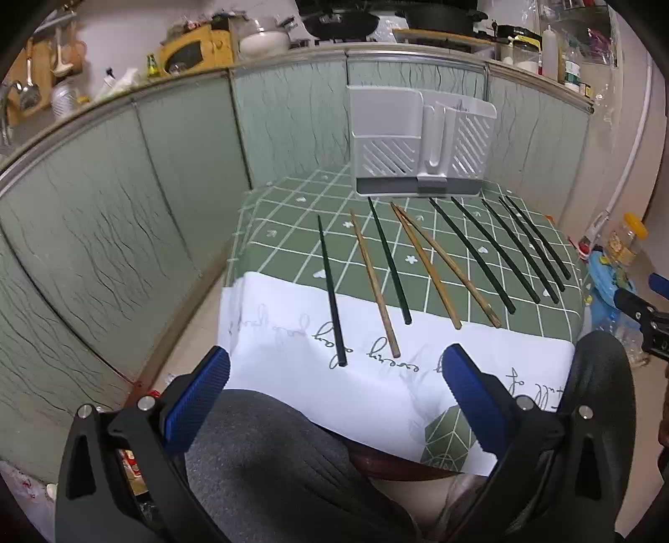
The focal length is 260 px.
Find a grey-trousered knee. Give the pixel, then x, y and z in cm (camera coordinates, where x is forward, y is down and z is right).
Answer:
(267, 451), at (15.2, 12.7, -4.9)

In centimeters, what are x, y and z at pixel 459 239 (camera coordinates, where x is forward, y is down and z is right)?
(32.8, -5.6, 17.5)

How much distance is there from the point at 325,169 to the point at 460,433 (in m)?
0.52

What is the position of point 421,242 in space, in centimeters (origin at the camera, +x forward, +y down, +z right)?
(32.5, -4.8, 11.5)

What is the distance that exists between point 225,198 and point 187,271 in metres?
0.33

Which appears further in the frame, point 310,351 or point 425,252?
point 425,252

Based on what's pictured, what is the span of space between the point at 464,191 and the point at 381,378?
1.212 ft

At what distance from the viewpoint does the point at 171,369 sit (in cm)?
68.8

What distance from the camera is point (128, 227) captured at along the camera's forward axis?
504 mm

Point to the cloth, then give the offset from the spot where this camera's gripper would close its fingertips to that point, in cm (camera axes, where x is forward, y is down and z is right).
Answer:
(376,376), offset (7.5, 4.9, 3.5)

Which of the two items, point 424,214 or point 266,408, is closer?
point 266,408

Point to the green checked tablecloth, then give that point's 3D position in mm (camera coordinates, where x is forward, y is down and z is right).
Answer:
[292,234], at (354, -62, -59)

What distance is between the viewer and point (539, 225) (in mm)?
354

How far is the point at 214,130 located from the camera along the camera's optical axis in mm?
737

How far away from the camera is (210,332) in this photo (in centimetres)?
79.4

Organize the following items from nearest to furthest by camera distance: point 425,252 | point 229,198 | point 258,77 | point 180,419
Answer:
point 180,419, point 425,252, point 258,77, point 229,198

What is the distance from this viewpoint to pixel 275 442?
16.2 centimetres

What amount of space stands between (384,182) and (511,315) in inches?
11.08

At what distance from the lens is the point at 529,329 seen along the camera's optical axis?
219 millimetres

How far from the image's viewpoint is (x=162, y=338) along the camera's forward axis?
67.3 centimetres
